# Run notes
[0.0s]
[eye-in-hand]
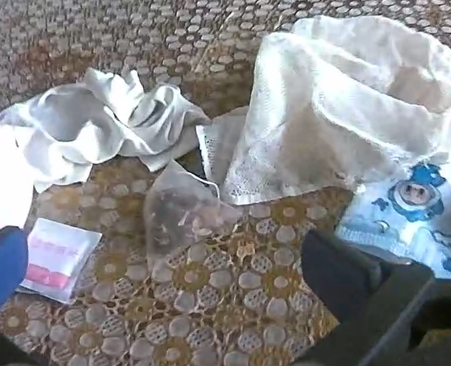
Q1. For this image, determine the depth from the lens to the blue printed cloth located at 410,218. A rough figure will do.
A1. Around 0.26 metres.

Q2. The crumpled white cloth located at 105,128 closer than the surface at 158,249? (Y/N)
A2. N.

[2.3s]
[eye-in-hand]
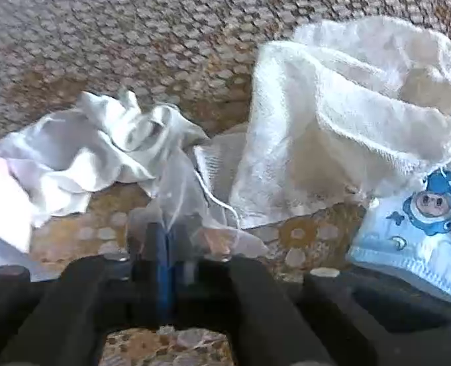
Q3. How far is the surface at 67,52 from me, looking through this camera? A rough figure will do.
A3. Around 0.46 metres.

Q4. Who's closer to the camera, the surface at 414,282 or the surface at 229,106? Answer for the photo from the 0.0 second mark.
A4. The surface at 414,282.

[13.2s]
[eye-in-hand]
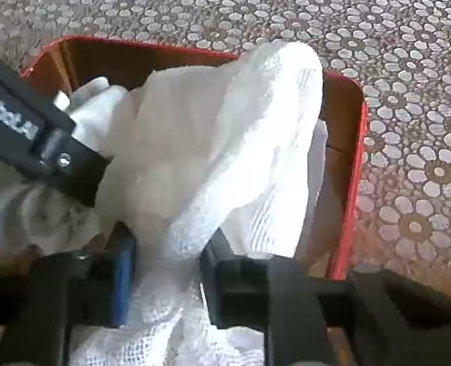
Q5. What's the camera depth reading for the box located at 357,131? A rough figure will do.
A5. Around 0.23 metres.

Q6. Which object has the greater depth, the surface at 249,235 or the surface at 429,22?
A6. The surface at 429,22.

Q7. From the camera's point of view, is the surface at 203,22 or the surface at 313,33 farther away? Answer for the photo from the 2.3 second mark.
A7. The surface at 203,22.

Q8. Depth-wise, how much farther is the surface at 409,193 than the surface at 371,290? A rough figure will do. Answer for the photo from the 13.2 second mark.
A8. Around 0.19 metres.

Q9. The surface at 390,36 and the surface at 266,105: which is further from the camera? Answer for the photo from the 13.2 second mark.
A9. The surface at 390,36.

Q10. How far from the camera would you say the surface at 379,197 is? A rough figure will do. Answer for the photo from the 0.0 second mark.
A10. Around 0.28 metres.

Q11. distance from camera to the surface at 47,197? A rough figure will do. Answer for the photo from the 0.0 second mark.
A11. Around 0.32 metres.

